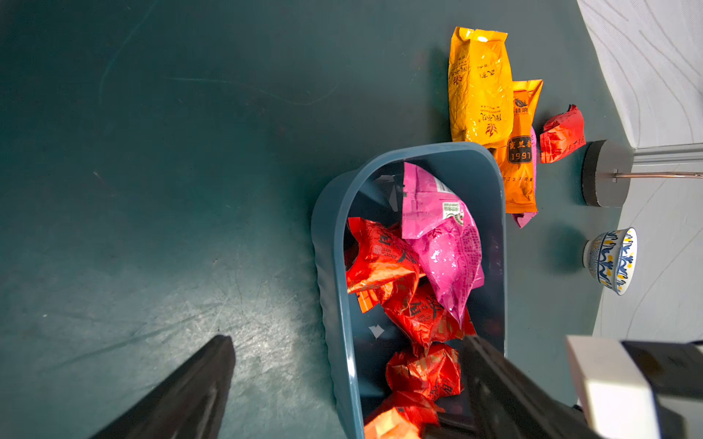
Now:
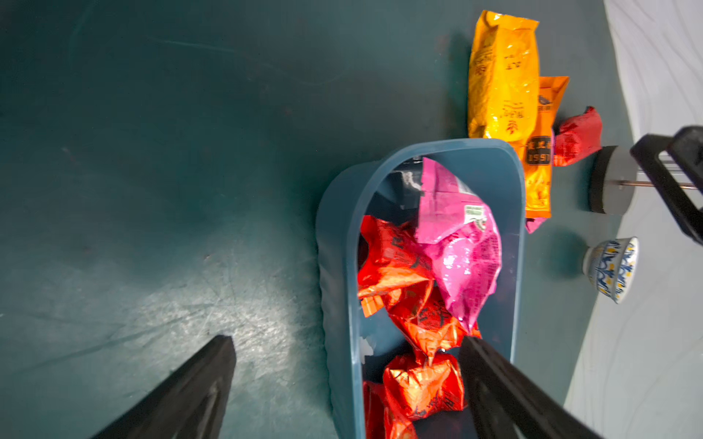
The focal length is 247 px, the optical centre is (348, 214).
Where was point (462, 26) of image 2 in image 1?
[439, 42]
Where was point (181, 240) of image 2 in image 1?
[192, 247]
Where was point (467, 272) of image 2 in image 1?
[454, 265]
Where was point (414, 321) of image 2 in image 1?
[406, 312]
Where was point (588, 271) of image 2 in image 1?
[588, 264]
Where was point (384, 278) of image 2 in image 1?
[374, 273]
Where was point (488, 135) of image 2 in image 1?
[469, 138]
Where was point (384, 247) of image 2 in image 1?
[372, 245]
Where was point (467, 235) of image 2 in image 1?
[449, 230]
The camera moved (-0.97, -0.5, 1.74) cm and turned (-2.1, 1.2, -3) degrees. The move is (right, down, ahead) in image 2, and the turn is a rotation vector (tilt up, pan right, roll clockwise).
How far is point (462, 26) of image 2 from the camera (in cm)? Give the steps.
Same point in image 1: (439, 42)
Lens distortion: small, but non-square pixels can throw off triangulation
Estimated depth ≈ 21.9 cm
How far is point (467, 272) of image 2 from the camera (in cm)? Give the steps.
Same point in image 1: (454, 265)
Lens distortion: small
Corrected for the turn = (454, 265) rotated by (2.1, -1.2, 3) degrees = (445, 260)
Shift in x = 445 − 467 = -22 px
Pixels from centre = 445 − 348 = 97 px
Depth = (focal length × move right − pixels from centre × move ahead) / shift = (247 × (-0.97) − 97 × 1.74) / (-22) = (-239.59 − 168.78) / (-22) = -408.37 / (-22) = 18.6 cm
